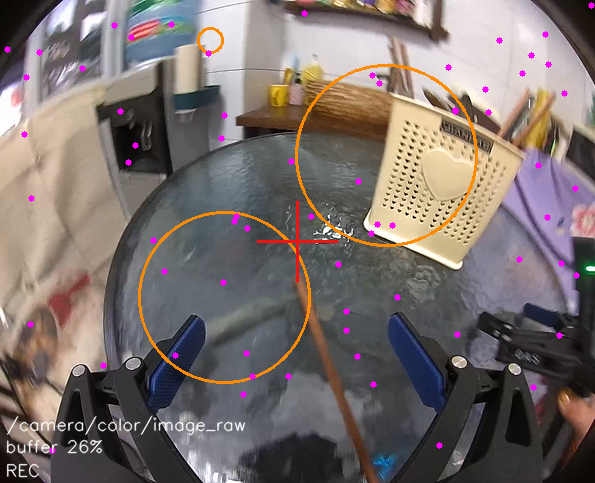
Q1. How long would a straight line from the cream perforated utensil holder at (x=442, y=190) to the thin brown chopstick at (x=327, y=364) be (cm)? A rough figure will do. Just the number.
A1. 19

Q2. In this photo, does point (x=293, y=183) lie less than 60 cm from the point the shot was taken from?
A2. Yes.

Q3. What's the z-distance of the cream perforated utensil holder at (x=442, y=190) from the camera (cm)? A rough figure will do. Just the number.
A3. 18

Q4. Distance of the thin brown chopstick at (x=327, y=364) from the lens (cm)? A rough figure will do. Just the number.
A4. 15

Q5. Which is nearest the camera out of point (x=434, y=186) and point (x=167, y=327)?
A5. point (x=167, y=327)

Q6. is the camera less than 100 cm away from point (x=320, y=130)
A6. Yes.

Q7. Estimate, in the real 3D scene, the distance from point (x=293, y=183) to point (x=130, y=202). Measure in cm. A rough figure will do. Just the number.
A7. 88

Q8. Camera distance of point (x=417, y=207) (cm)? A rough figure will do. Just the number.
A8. 21

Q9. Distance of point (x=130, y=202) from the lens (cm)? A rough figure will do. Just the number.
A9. 80

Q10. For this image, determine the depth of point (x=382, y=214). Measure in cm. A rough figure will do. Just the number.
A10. 24

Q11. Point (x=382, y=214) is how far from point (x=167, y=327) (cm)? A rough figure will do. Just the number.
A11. 24

